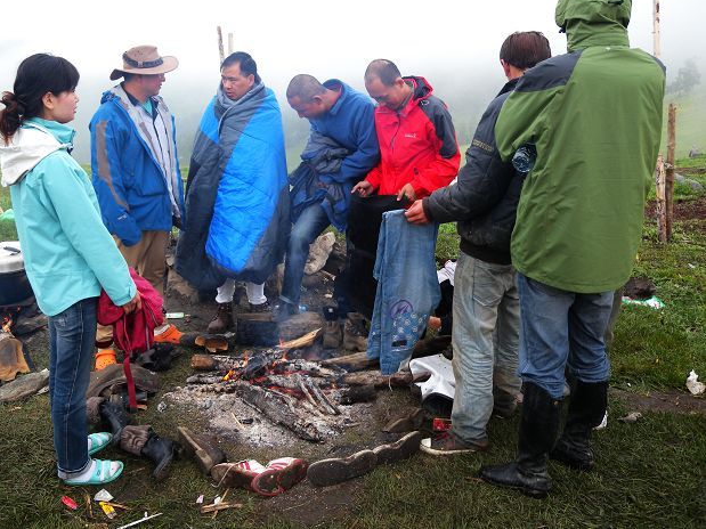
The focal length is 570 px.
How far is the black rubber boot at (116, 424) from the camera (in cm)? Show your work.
Edge pixels: (105, 399), (118, 444)
True size ≈ 33.8 cm
Apparent size = √((118 − 105)² + (444 − 399)²) = 47 px
Depth = focal length × true size ÷ apparent size = 570 × 33.8 ÷ 47 = 409.9 cm
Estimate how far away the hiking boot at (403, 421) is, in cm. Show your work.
Edge pixels: (383, 432), (424, 409)
True size ≈ 32.1 cm
Apparent size = √((424 − 383)² + (432 − 409)²) = 47 px
Depth = focal length × true size ÷ apparent size = 570 × 32.1 ÷ 47 = 389.3 cm
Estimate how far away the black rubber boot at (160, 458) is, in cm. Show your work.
Edge pixels: (172, 439), (154, 478)
True size ≈ 27.8 cm
Apparent size = √((172 − 154)² + (478 − 439)²) = 43 px
Depth = focal length × true size ÷ apparent size = 570 × 27.8 ÷ 43 = 368.5 cm
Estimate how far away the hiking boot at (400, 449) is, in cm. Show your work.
Edge pixels: (376, 458), (422, 439)
True size ≈ 31.8 cm
Apparent size = √((422 − 376)² + (458 − 439)²) = 50 px
Depth = focal length × true size ÷ apparent size = 570 × 31.8 ÷ 50 = 362.5 cm
